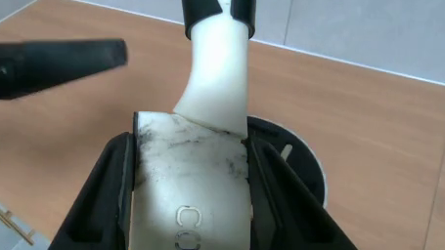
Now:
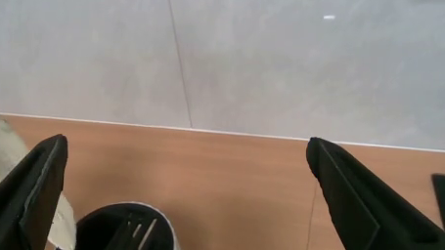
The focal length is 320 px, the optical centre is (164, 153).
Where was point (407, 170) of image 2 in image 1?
out of view
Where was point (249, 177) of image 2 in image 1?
[356, 116]
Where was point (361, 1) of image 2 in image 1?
out of view
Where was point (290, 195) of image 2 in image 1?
[409, 148]
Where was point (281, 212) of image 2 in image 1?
[395, 165]
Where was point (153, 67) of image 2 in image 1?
out of view
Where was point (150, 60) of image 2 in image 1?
out of view
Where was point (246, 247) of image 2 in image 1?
[348, 199]
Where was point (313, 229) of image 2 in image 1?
[439, 195]
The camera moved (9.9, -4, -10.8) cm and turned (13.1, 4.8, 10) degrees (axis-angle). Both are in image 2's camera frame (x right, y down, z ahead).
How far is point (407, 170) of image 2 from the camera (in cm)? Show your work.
Match in image 1: out of view, so can't triangulate
Depth by eye: about 64.1 cm
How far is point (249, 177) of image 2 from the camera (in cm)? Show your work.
Match in image 1: (356, 116)
Lens distortion: small
Corrected for the turn = (356, 116) rotated by (-13.1, -4.8, -10) degrees = (317, 160)
Shift in x = 317 - 249 = 68 px
Pixels from centre = 317 - 164 = 153 px
Depth = (focal length * move right - pixels from centre * move ahead) / shift = (320 * 9.9 - 153 * (-10.8)) / 68 = (3168 - (-1652.4)) / 68 = 4820.4 / 68 = 70.9 cm
